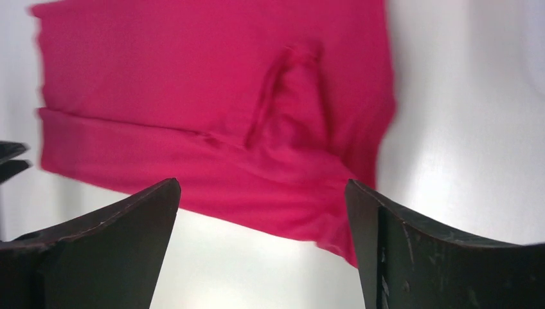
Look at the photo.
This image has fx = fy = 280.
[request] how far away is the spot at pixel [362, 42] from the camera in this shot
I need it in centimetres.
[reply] 26.7
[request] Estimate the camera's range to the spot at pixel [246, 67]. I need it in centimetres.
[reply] 32.4
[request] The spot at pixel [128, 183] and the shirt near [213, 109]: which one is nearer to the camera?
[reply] shirt near [213, 109]
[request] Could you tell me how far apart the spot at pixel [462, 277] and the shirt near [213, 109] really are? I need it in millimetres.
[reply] 327
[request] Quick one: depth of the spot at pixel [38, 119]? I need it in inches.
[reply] 21.0
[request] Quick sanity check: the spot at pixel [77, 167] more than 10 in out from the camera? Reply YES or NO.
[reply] YES
